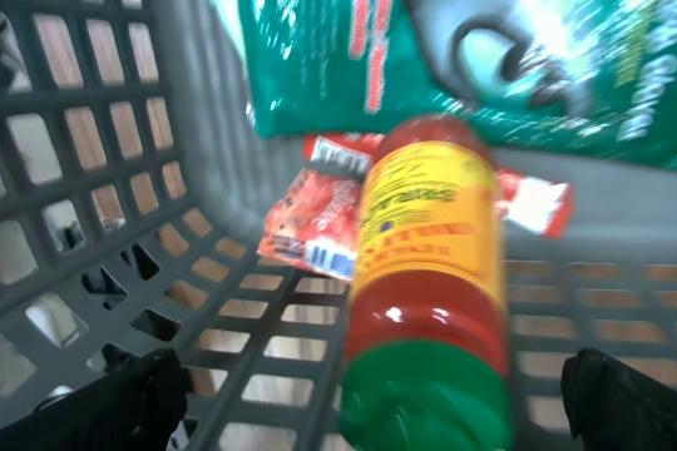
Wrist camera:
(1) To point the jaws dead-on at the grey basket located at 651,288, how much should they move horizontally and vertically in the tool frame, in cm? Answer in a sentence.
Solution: To center the grey basket located at 651,288 on the tool axis, the gripper moves 14.1 cm to the right and 4.9 cm down.
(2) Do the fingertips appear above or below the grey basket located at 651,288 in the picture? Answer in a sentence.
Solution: In the picture, the fingertips are below the grey basket located at 651,288.
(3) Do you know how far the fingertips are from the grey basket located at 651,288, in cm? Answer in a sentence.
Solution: The grey basket located at 651,288 is located 18.1 cm from the end effector's fingertips.
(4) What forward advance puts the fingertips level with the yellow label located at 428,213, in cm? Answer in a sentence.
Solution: The gripper's remaining advance to be level with the yellow label located at 428,213 is 6.0 cm.
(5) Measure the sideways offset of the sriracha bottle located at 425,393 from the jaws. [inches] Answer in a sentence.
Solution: Seen from the wrist camera, the sriracha bottle located at 425,393 is offset from the fingertips by 0.5 in to the right.
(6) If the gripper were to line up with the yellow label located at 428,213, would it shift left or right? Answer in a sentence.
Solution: To bring the tool in line with the yellow label located at 428,213, nudge it right.
